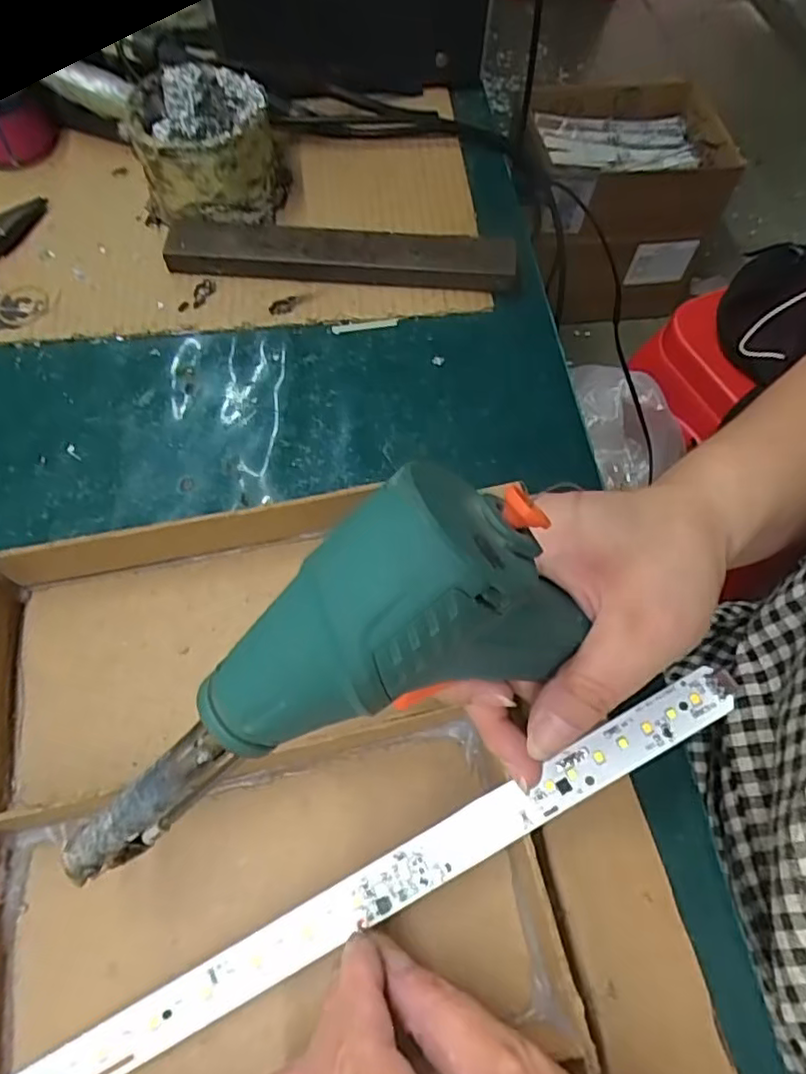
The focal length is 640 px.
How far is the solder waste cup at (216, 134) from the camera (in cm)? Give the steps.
Endpoints: (126, 141), (278, 141)
Real size ≈ 9.1 cm
Size in the image = 278 - 126 = 152 px
Depth = focal length × real size / size in the image = 640 × 9.1 / 152 = 38.3 cm
